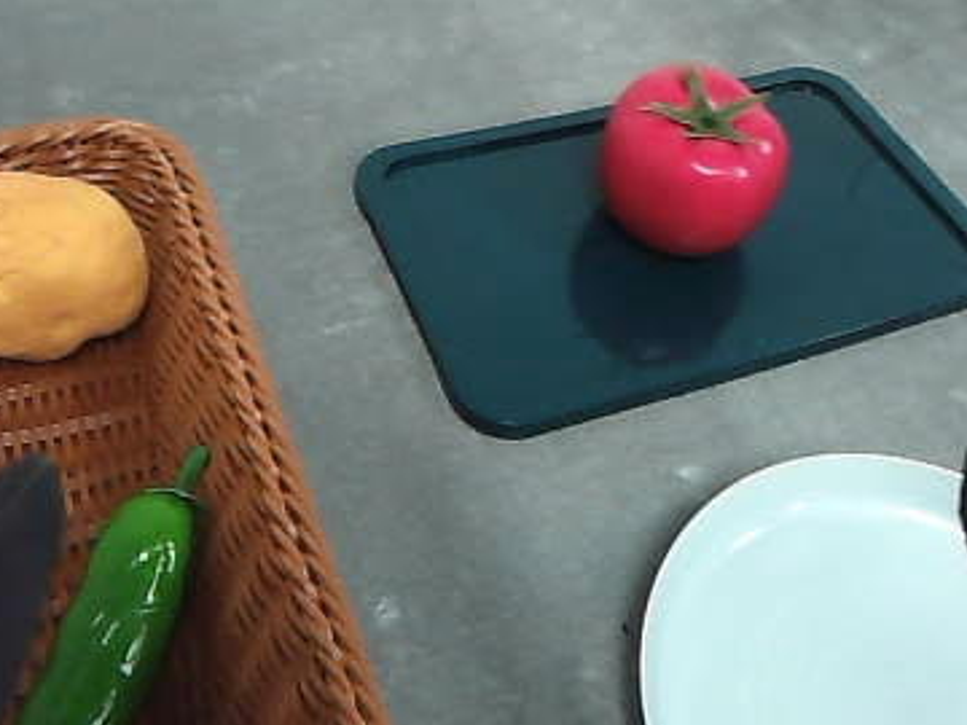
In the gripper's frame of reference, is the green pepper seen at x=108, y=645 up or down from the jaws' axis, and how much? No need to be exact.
Shift 17 centimetres down.
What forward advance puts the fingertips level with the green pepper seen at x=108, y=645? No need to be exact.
17 centimetres from the fingertips.
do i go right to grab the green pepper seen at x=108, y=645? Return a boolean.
false
